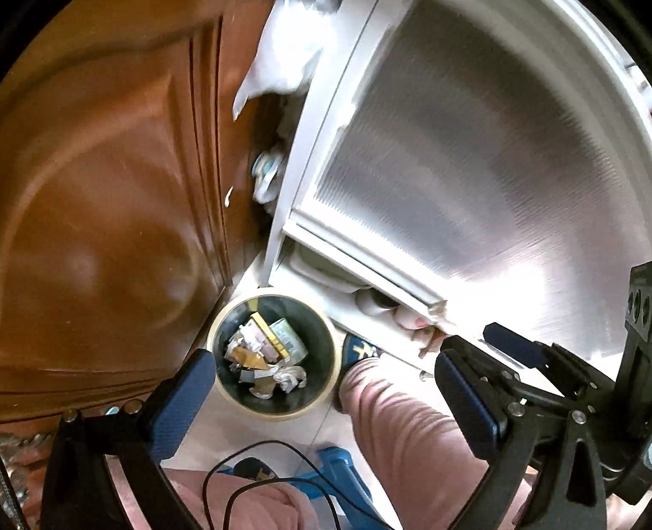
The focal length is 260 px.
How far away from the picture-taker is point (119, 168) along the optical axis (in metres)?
0.10

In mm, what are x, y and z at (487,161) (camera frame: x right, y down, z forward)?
(123, -80, 163)

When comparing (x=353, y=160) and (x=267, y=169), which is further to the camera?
(x=267, y=169)

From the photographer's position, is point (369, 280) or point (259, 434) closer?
point (369, 280)

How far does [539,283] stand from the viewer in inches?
8.96

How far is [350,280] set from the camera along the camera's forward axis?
48.7 centimetres

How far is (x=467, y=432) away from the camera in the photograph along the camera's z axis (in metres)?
0.07

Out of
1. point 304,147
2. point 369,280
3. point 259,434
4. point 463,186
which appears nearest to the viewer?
point 463,186

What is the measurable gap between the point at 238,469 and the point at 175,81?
596mm

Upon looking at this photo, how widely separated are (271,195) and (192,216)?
0.13 metres

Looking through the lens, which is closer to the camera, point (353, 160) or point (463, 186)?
point (463, 186)

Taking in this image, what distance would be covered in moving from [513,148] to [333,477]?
2.094 ft

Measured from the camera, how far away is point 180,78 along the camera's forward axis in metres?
0.10

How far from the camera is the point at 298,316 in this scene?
542mm

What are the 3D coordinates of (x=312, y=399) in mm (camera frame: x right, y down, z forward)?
(-24, 241, 429)

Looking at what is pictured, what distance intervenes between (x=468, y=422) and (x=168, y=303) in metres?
0.32

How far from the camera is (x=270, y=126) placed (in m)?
0.26

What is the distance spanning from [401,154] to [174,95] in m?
0.18

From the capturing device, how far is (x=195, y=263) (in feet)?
0.99

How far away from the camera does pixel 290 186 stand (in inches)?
11.06

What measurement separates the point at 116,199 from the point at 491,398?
0.20 meters

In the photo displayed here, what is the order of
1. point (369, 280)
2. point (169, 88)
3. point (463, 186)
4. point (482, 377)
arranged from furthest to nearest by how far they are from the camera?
point (369, 280)
point (463, 186)
point (169, 88)
point (482, 377)

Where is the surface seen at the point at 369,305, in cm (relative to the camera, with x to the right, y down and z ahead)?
(10.0, 9.1, 59.0)
